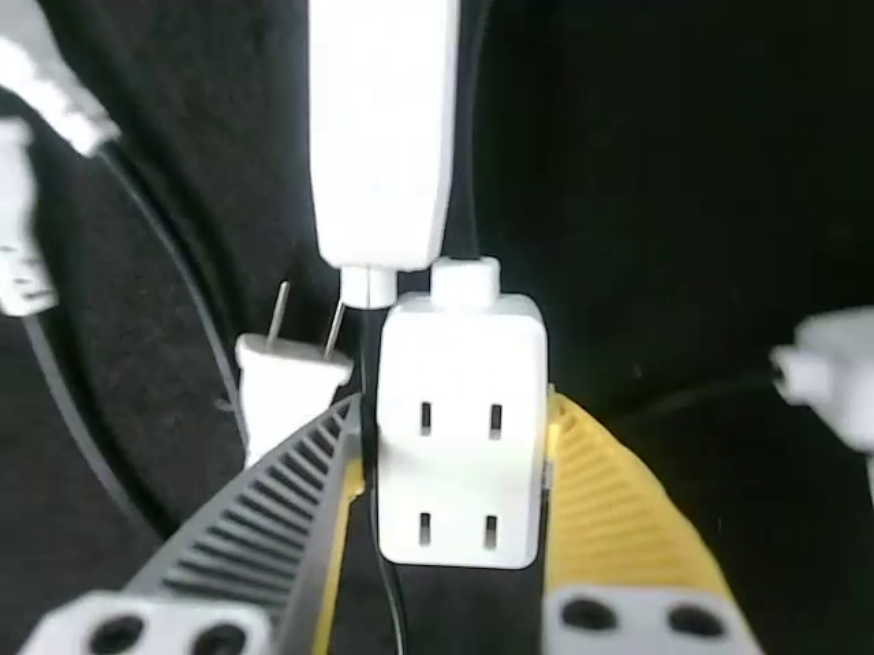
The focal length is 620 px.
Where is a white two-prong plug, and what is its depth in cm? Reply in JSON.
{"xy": [292, 378], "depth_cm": 12.7}
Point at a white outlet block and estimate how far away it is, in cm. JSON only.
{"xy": [462, 360], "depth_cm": 10.6}
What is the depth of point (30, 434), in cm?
14.3
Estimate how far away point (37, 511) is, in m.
0.150
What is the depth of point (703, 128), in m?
0.122
